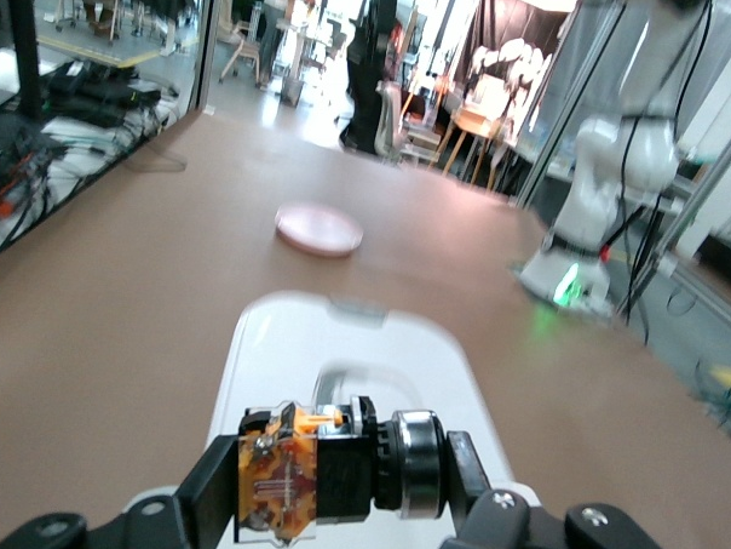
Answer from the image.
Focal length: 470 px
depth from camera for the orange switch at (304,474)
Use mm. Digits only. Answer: 141
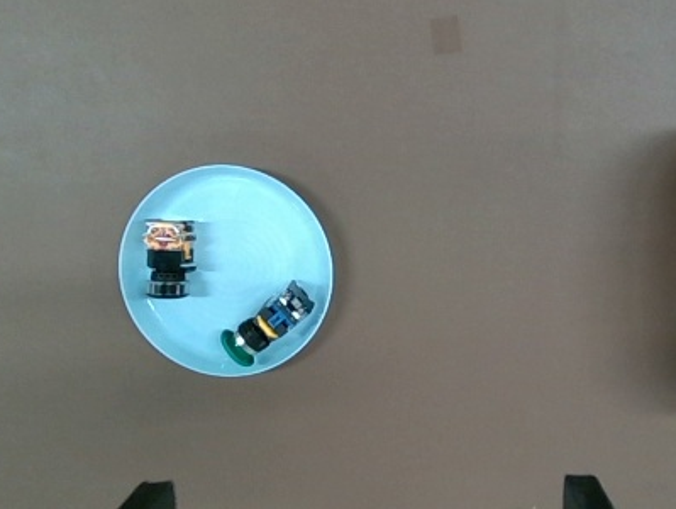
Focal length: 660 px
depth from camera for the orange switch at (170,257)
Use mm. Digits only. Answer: 576
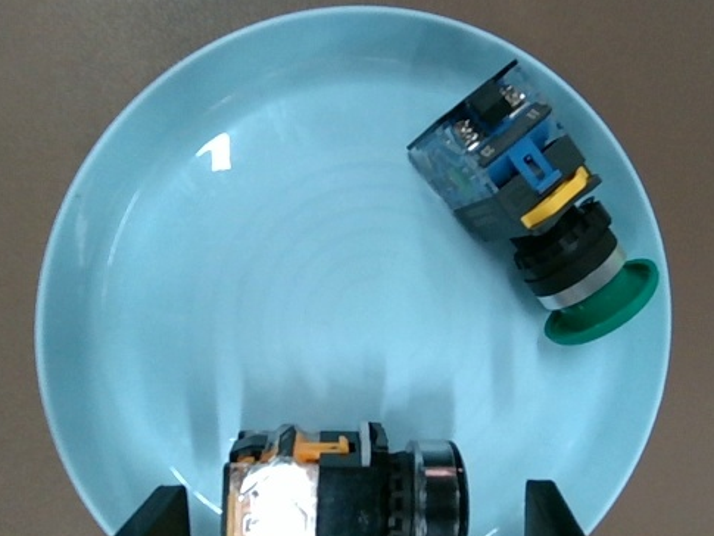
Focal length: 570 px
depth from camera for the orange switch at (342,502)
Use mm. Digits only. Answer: 151
